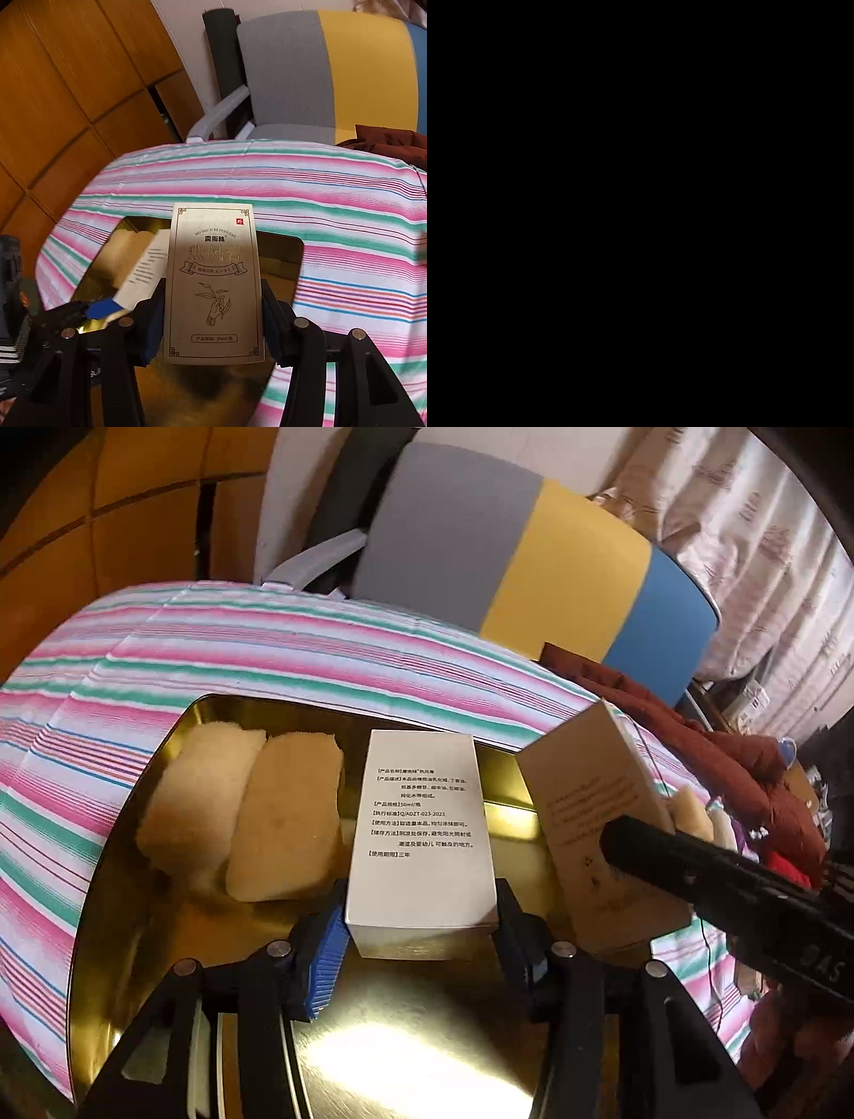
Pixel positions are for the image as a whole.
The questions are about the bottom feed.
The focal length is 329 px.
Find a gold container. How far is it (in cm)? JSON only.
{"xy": [159, 959], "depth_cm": 11.2}
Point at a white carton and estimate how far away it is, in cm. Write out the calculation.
Position in the image: (421, 827)
Edge pixels: (354, 843), (490, 847)
Size in the image = sqrt((490 - 354)^2 + (847 - 843)^2) = 136 px
Real size: about 4.9 cm
Depth = focal length * real size / size in the image = 329 * 4.9 / 136 = 11.9 cm
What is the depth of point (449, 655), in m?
0.326
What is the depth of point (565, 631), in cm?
75.9
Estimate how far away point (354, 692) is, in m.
0.253
